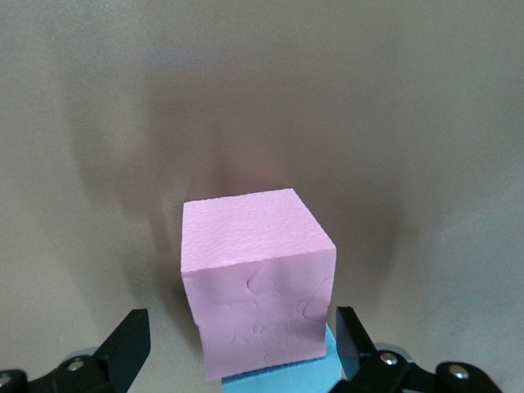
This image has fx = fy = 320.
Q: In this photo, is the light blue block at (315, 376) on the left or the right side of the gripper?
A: Right
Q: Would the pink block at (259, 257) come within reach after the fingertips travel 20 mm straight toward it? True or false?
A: False
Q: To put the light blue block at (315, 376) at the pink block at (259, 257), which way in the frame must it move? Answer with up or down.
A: Up
